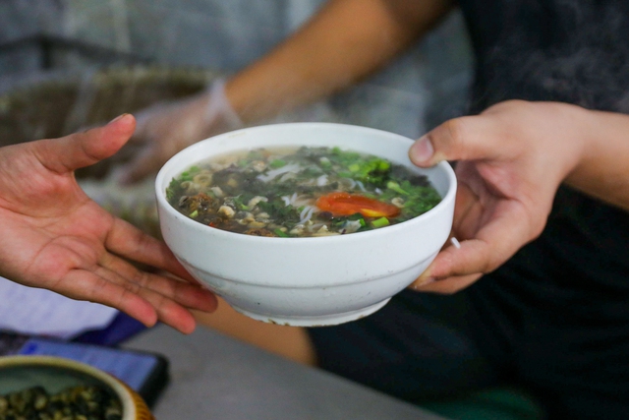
Which is closer: the white ceramic bowl @ (317, 259), the red tomato wedge @ (355, 206)?
white ceramic bowl
Estimate the distance between the camera and pixel (49, 322). Use inches. Leave out the unit.
27.6
Which one is more in the foreground, pixel (316, 276) or pixel (24, 264)?
pixel (316, 276)
Pixel (27, 314) — depth? Use inches. Leave out the unit.
27.7
How far is the red tomato wedge @ (355, 206) located from pixel (316, 276)? Use inches. Leave out the unit.
3.8
